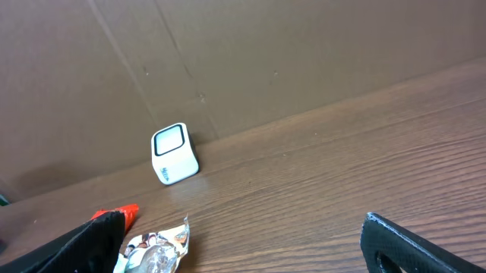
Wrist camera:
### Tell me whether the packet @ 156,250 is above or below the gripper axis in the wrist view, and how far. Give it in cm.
down by 20.6 centimeters

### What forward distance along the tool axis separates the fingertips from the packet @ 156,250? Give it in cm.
about 16.2 centimeters

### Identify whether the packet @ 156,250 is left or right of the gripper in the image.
left

